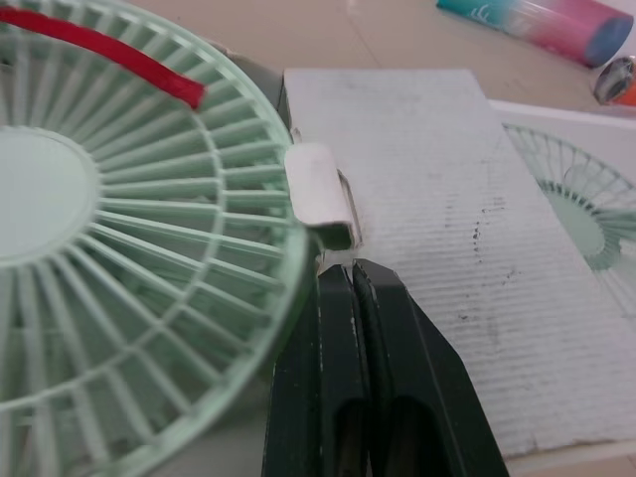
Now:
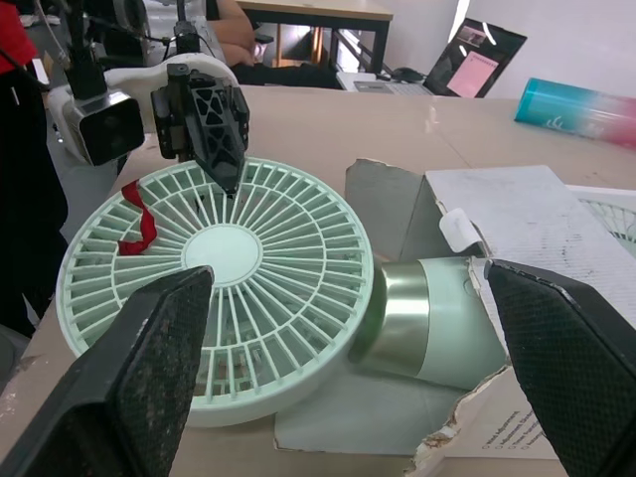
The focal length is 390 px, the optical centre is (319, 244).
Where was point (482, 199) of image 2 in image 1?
[366, 125]
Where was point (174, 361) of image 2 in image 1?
on the gripper
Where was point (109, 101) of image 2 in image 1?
out of view
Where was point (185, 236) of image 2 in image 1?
out of view
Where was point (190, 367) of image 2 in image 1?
on the gripper
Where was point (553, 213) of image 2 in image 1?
[470, 152]
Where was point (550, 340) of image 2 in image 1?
on the gripper
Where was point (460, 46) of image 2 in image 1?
out of view
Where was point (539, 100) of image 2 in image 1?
out of view
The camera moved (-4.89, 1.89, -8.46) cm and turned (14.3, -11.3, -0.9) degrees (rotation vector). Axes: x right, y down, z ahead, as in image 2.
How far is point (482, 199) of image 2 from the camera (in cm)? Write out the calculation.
Same point in image 1: (366, 125)
Lens distortion: small
With the camera's turn undone = (366, 125) rotated by (-14.3, 11.3, 0.9) degrees = (445, 225)
Shift in x = 445 - 482 = -37 px
Pixels from centre = 445 - 319 = 126 px
Depth = (focal length × move right - pixels from centre × move ahead) / shift = (390 × (-4.89) - 126 × (-8.46)) / (-37) = (-1907.1 - (-1065.96)) / (-37) = -841.14 / (-37) = 22.7 cm
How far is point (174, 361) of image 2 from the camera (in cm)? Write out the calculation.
Same point in image 1: it moves with the camera, so can't triangulate
Depth by eye ≈ 7.2 cm
